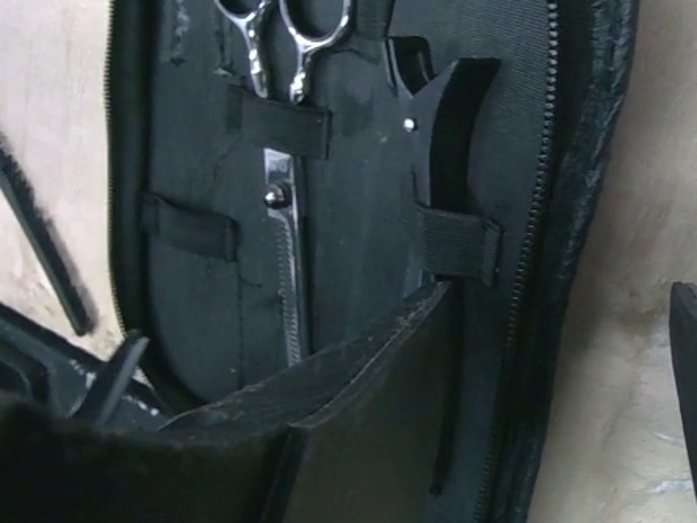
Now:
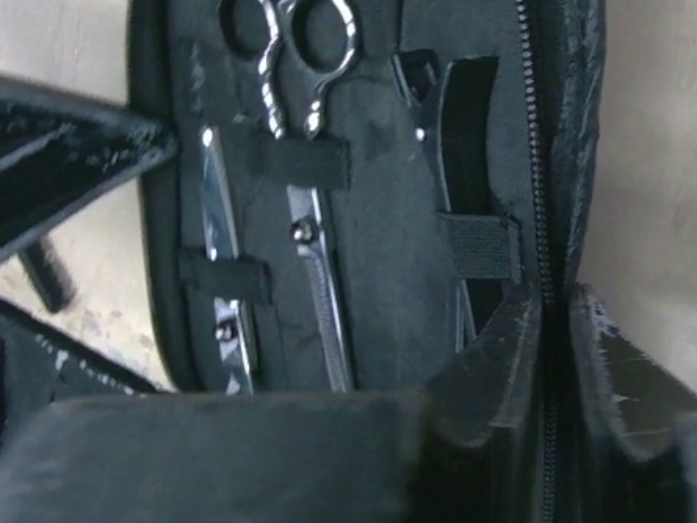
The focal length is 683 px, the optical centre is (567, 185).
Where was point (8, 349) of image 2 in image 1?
[51, 376]
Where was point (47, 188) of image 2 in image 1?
moved
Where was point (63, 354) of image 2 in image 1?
[91, 375]
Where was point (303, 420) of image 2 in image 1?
on the gripper
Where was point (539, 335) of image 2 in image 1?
on the gripper
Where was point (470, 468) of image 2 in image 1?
on the gripper
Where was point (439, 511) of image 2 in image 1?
on the gripper
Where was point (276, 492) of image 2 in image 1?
on the gripper
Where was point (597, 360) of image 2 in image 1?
on the gripper
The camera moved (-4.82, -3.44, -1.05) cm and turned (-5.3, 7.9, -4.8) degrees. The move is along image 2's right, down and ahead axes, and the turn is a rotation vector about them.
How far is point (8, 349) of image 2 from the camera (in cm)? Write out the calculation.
In image 1: (51, 376)
Lens distortion: too large to triangulate
Estimated depth: about 31.8 cm
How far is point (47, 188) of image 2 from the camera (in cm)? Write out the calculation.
In image 1: it moved, so can't triangulate
Estimated depth: about 20.6 cm
